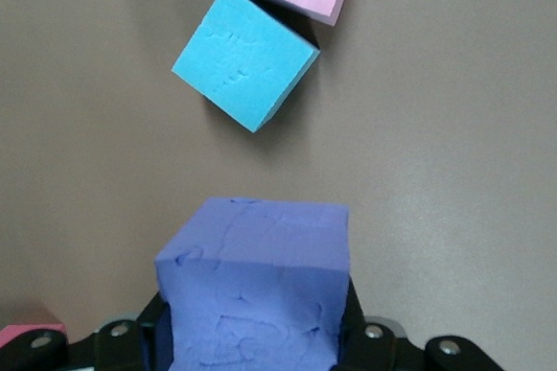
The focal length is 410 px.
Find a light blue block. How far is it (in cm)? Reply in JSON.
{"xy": [241, 60], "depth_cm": 22.8}
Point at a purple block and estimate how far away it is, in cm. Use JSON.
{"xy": [253, 275], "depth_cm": 12.2}
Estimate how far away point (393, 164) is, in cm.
28.8
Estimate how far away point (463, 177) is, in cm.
28.3
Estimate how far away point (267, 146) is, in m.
0.299
